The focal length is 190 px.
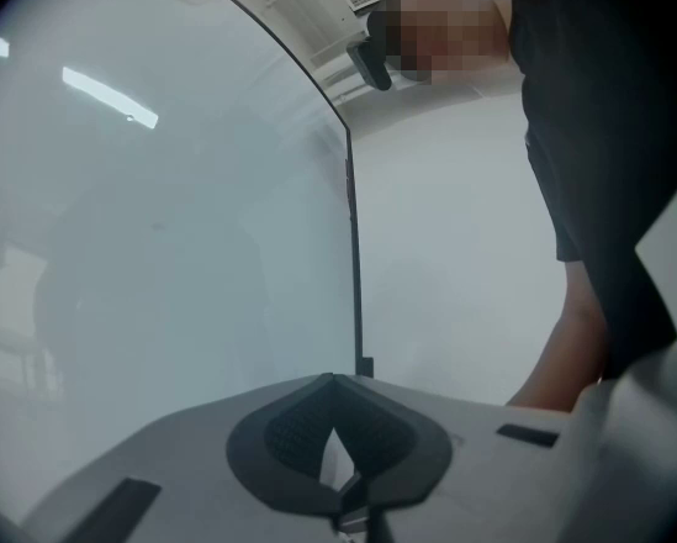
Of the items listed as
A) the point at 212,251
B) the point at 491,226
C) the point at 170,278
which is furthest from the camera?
the point at 491,226

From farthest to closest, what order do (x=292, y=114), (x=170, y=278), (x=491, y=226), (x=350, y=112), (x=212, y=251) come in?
(x=350, y=112)
(x=491, y=226)
(x=292, y=114)
(x=212, y=251)
(x=170, y=278)

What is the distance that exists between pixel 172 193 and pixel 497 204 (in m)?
1.115

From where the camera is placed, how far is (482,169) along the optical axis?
2.641 ft

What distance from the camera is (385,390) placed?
0.079 metres

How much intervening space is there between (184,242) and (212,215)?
0.108ft

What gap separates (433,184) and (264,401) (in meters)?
1.135

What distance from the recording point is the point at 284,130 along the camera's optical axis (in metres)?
0.219

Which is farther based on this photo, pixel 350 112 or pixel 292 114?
pixel 350 112

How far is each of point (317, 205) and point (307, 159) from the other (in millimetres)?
76

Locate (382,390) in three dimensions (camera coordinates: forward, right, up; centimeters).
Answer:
(7.9, 2.2, -5.7)

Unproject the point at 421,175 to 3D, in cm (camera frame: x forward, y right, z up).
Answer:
(96.0, 47.0, 54.9)

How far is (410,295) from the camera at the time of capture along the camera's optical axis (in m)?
0.781

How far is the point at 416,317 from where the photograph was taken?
0.738 m

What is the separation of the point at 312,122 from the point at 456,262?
75.2 centimetres

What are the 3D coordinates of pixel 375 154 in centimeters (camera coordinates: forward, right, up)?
(117.0, 25.6, 80.7)

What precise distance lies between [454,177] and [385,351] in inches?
37.95

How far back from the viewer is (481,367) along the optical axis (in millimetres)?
558

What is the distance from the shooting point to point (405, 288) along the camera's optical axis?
2.628 feet

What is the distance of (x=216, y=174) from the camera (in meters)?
0.132

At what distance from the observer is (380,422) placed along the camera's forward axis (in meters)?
0.064

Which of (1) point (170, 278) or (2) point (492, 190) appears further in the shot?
(2) point (492, 190)

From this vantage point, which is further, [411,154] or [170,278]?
[411,154]
